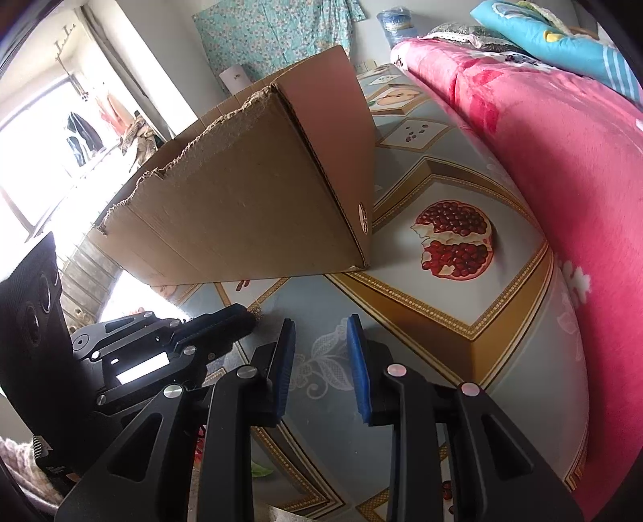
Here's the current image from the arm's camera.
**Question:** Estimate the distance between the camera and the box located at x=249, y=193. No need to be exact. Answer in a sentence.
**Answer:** From the lens, the box located at x=249, y=193 is about 111mm away.

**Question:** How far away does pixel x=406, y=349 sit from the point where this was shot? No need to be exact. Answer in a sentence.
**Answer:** From where the picture was taken, pixel x=406, y=349 is about 109mm away.

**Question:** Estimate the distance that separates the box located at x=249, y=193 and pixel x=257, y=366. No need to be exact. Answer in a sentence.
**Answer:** The box located at x=249, y=193 and pixel x=257, y=366 sit about 77mm from each other.

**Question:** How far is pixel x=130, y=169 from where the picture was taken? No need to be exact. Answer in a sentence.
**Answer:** From the viewpoint of this photo, pixel x=130, y=169 is 1483mm away.

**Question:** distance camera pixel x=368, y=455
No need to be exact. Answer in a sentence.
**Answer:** Pixel x=368, y=455 is at a depth of 85mm.

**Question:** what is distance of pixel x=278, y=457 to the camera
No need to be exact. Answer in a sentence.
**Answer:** The z-distance from the camera to pixel x=278, y=457 is 97mm.

